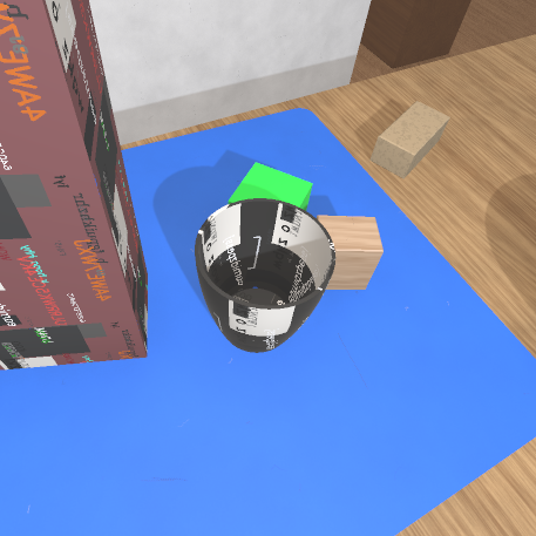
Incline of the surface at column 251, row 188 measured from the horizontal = 0 deg
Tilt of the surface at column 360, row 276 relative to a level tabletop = 90 deg
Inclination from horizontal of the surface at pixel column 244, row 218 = 86 deg
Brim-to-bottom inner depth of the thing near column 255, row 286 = 2.3 inches
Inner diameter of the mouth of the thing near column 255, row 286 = 2.3 inches
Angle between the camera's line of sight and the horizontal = 53 deg
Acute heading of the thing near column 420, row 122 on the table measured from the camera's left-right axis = 52 deg
